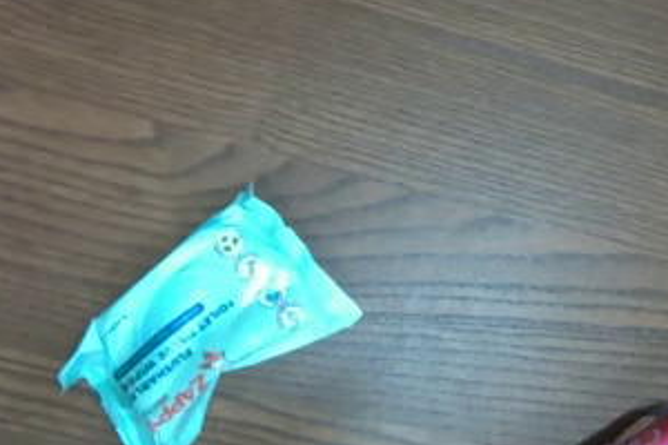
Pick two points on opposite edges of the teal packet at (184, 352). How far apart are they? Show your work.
Real span ≈ 11.8 cm
Edges: (110, 416), (306, 249)
Span in pixels = √((306 - 110)² + (416 - 249)²) = 257 px
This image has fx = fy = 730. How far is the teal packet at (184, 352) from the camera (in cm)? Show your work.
Distance = focal length · real span / span in pixels = 730 · 11.8 / 257 = 33.5 cm
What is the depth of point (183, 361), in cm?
32.6
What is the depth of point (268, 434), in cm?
35.1
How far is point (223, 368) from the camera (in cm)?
33.5
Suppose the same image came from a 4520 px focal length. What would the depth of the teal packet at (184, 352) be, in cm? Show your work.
Distance = focal length · real span / span in pixels = 4520 · 11.8 / 257 = 207.5 cm
